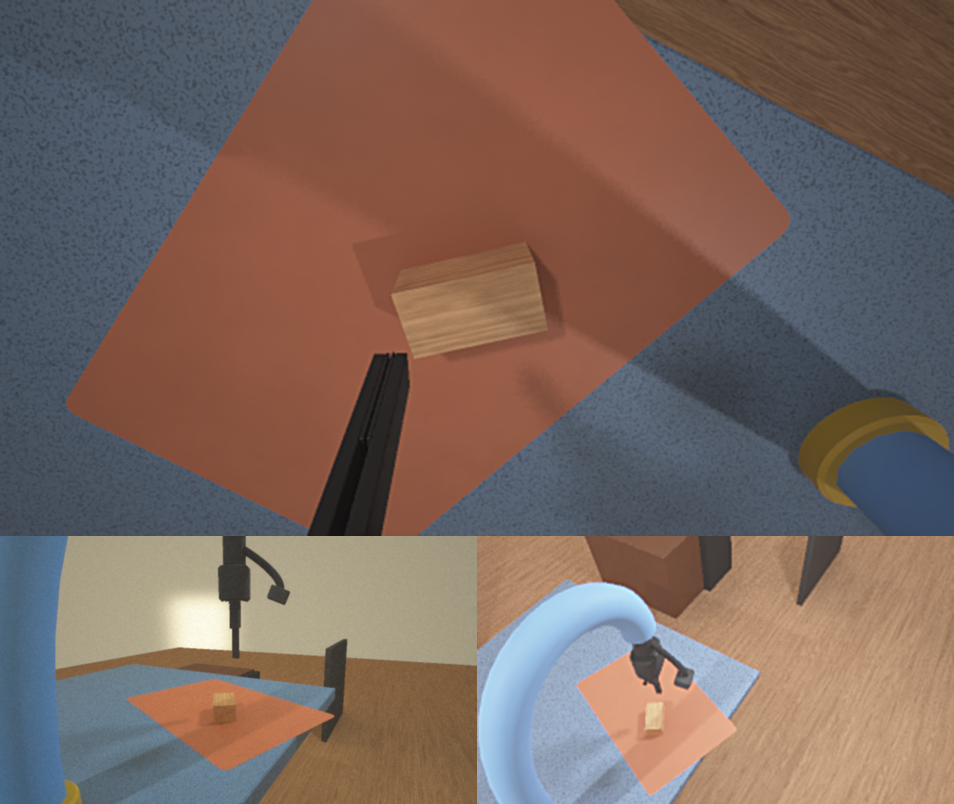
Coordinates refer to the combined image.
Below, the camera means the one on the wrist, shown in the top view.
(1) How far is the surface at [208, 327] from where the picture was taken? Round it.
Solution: Depth: 24 cm.
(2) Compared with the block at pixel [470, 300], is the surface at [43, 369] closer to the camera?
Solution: No
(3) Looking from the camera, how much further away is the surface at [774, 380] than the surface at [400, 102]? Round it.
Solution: by 7 cm
